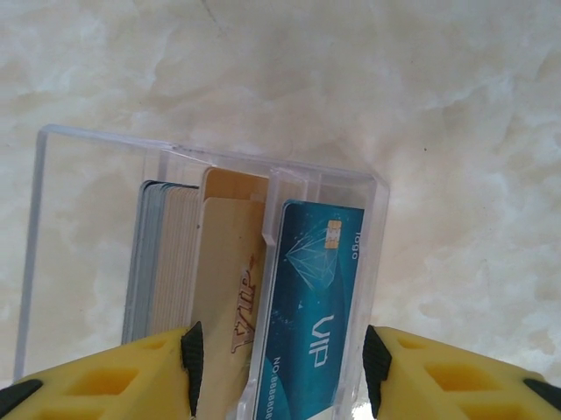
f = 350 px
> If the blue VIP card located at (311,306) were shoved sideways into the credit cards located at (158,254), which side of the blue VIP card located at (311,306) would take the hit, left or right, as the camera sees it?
Left
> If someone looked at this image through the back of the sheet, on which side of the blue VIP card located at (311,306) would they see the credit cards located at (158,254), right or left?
Right
